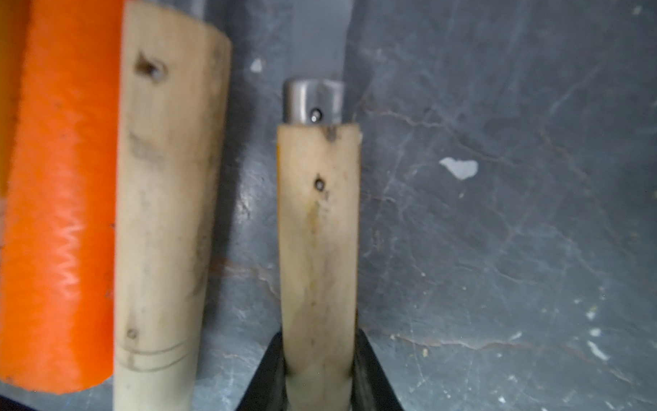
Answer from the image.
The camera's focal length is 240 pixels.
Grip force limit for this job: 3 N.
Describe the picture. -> A dark gripper is at a wooden-handled tool with a metal collar, next to another wooden handle and a bright orange object on a grey surface.
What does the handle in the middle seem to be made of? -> It seems to be made of pale wood.
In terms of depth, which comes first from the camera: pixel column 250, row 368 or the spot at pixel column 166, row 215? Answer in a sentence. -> Between pixel column 250, row 368 and the spot at pixel column 166, row 215, the one more in the foreground is the spot at pixel column 166, row 215.
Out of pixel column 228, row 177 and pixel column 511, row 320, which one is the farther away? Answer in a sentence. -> In terms of distance to the camera, between pixel column 228, row 177 and pixel column 511, row 320 the larger belongs to pixel column 511, row 320.
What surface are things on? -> A grey, cracked and stained surface
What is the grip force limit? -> The grip force limit is 3 N.
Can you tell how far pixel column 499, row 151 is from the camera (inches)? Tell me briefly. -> The depth of pixel column 499, row 151 is 3 inches.
